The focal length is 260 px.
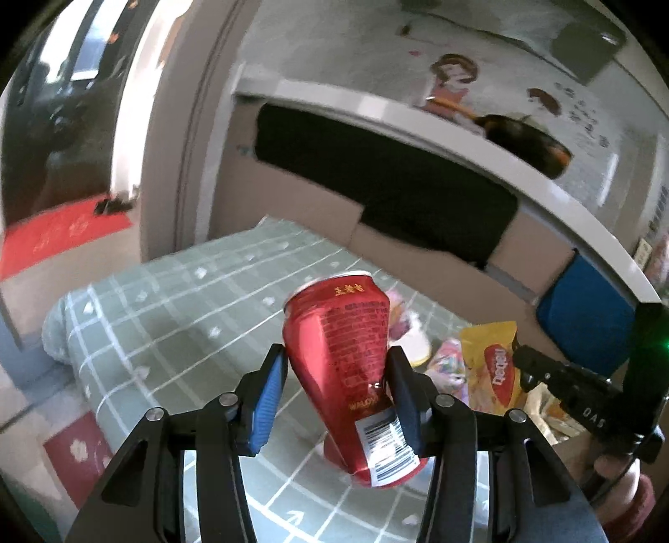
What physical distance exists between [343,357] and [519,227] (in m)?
0.479

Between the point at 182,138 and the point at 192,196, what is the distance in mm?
187

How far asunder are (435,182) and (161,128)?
67.9cm

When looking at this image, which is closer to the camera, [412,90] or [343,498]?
[343,498]

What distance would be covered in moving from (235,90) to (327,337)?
2.551ft

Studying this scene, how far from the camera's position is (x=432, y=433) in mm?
66

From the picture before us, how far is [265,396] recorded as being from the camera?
85 millimetres

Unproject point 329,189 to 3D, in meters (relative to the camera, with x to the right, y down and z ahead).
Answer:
(-0.013, -0.212, 0.558)

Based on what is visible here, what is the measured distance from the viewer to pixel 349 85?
91.2 cm

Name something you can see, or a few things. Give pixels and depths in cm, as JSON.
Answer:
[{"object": "red can", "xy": [348, 372], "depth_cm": 10.1}]

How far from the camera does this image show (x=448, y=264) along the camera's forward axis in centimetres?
49.2

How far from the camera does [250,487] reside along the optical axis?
145mm

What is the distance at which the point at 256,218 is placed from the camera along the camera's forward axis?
0.685 meters

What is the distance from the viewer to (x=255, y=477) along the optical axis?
15.4 cm

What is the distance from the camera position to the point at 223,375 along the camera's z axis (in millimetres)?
223

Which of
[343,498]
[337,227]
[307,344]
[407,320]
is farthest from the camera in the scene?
[337,227]

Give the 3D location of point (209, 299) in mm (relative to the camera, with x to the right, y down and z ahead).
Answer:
(-157, 19, 297)

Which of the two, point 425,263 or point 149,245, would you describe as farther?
point 149,245
